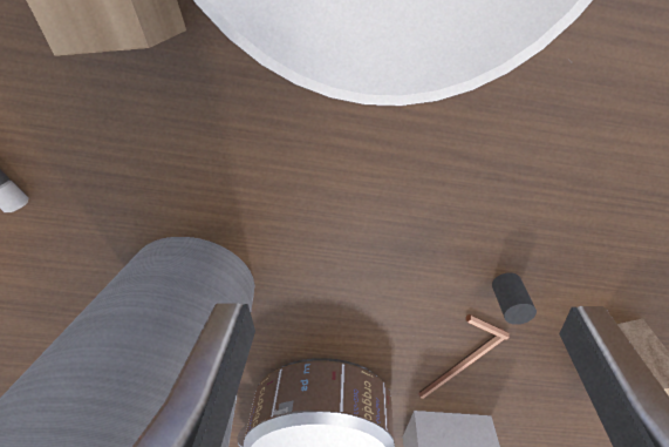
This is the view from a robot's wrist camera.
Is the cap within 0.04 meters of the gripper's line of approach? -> Nope
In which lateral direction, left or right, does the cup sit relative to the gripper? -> Left
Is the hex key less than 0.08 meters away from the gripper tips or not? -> Nope
